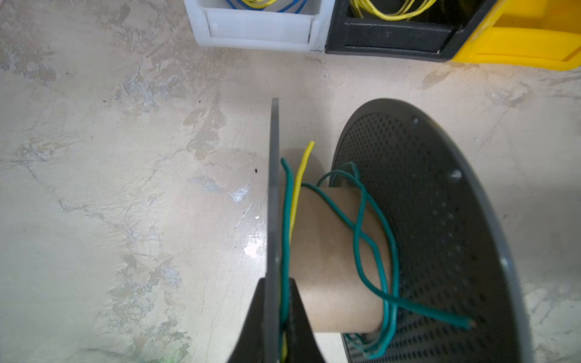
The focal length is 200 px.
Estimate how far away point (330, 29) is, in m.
0.174
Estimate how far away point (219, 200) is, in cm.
24.6
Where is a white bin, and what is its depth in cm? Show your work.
Location: (222, 27)
Opposite edges: (191, 25), (329, 25)
Span in pixels = 329 - 191 = 138 px
Physical span ≈ 12.0 cm
Depth = focal length * physical span / span in pixels = 200 * 12.0 / 138 = 17.4 cm
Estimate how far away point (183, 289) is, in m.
0.265
